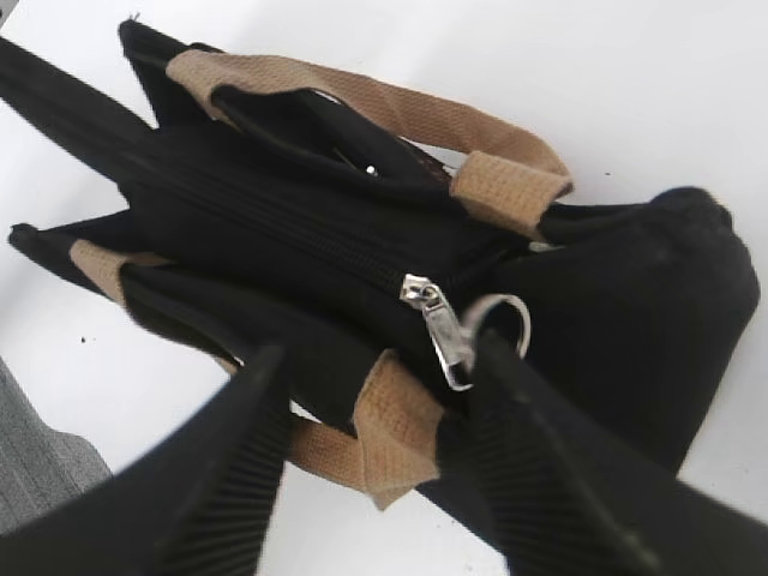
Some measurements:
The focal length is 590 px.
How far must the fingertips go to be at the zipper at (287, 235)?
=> 0.077 metres
